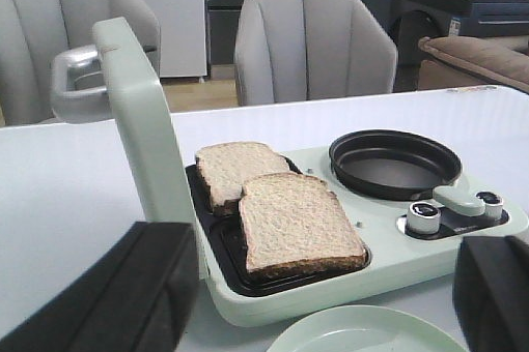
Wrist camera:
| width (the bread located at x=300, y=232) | 4.1 inches. |
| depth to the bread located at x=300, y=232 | 18.8 inches. |
